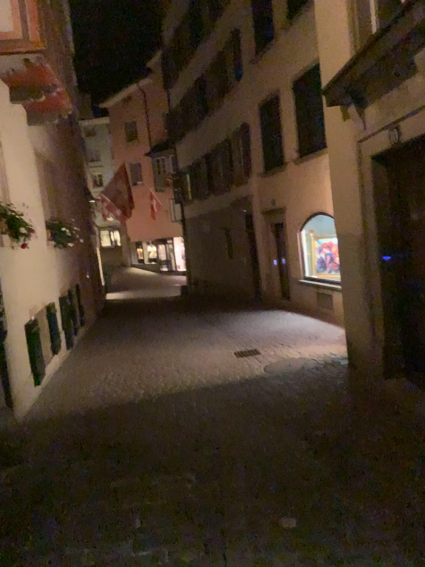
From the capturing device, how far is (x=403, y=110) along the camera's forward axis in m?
3.83

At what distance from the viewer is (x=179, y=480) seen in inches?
130

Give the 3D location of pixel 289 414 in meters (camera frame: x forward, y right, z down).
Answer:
(4.41, 0.73, 1.28)

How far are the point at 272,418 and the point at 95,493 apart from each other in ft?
5.77

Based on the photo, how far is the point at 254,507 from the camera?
2.84 m

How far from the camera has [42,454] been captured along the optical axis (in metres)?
4.05

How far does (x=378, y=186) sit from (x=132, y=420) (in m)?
3.36

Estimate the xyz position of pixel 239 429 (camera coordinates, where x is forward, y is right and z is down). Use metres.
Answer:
(4.19, 0.24, 1.35)

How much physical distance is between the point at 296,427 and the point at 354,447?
2.06 feet

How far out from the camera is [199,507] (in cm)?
292

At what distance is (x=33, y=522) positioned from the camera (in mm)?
2957

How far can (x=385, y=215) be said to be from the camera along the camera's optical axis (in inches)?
183

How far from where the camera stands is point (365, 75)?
4141 mm

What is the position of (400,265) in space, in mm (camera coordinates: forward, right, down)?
(4770, 1908, -116)

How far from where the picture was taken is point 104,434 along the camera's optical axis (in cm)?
444

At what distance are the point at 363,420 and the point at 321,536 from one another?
5.57ft
